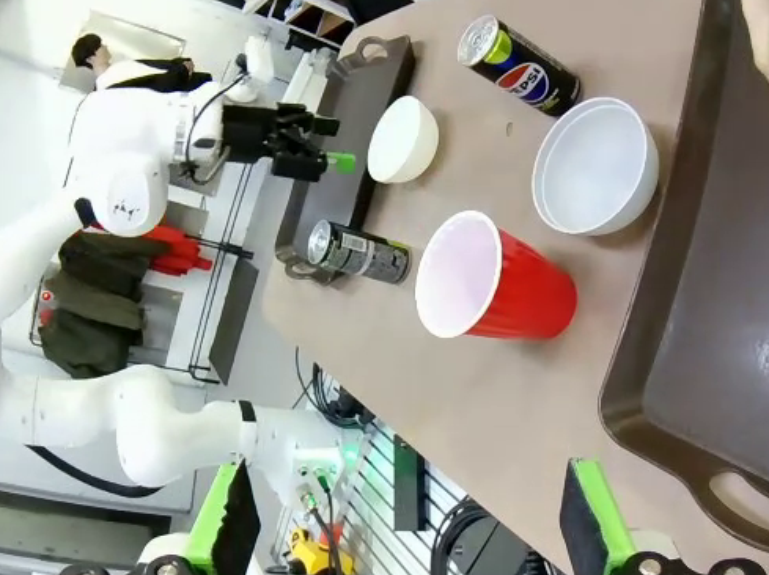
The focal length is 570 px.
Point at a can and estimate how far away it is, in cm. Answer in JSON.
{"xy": [493, 49], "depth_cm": 43.3}
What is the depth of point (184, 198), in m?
4.032
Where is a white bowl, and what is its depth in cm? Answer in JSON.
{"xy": [598, 159], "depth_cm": 45.6}
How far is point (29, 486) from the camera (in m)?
3.797
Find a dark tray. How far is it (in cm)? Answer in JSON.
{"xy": [755, 363], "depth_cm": 31.5}
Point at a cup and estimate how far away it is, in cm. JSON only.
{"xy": [489, 303], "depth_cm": 39.2}
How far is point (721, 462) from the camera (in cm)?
32.0
